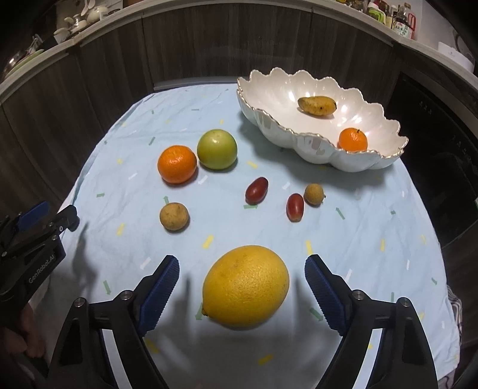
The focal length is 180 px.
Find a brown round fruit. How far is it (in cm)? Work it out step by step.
Pixel: (174, 216)
Edges: (166, 205), (183, 229)
Size in the image = sqrt((183 - 166)^2 + (229 - 205)^2) = 29 px
Actual size ≈ 2.7 cm
Distance = focal length * actual size / size in the image = 180 * 2.7 / 29 = 16.8 cm
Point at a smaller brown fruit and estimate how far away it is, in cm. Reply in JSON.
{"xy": [314, 194], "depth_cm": 18.3}
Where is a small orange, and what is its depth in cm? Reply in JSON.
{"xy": [352, 140], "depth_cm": 21.3}
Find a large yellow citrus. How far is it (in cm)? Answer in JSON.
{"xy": [246, 287], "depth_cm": 9.6}
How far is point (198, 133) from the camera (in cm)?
25.7
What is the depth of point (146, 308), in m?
0.07
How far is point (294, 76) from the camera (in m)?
0.30
